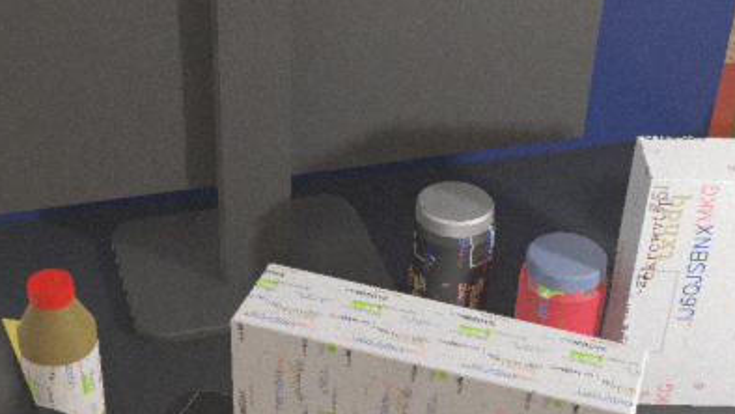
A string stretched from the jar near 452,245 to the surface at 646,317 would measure 0.153 m.
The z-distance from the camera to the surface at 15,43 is 0.966 m.
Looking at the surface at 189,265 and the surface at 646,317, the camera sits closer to the surface at 646,317.
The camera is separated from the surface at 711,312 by 0.961 m.
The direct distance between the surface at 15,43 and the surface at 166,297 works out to 0.244 m.
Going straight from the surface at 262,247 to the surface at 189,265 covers 0.072 m.
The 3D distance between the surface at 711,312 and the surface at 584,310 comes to 0.093 m.
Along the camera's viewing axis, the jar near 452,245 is 0.983 m out.
